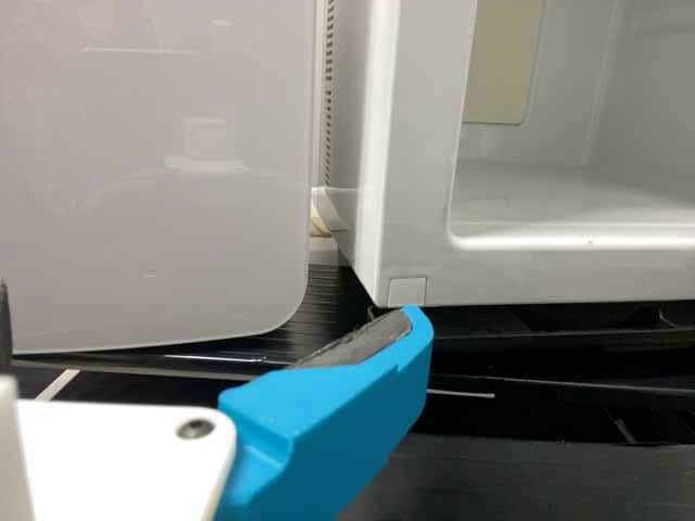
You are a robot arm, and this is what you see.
(1) Can you tell how far the incubator located at (418, 142) is from the camera?
[A] 460 mm
[B] 233 mm
Solution: [B]
(2) Tell me the distance from the viewpoint to point (138, 300).
[A] 127 mm
[B] 59 mm
[C] 274 mm
Solution: [C]
(3) For this image, determine the depth of point (553, 433).
[A] 91 mm
[B] 161 mm
[C] 284 mm
[D] 499 mm
Solution: [C]
(4) What's the range from the camera to point (439, 232)?
[A] 251 mm
[B] 436 mm
Solution: [A]
(5) Work out how far the incubator located at (418, 142) is from point (87, 390).
[A] 108 mm
[B] 234 mm
Solution: [B]
(6) What depth does the camera see point (127, 245) at?
[A] 180 mm
[B] 262 mm
Solution: [B]
(7) How far is it from point (138, 300) over to point (127, 245)?
[A] 7 mm
[B] 3 mm
[C] 15 mm
[D] 32 mm
Solution: [D]
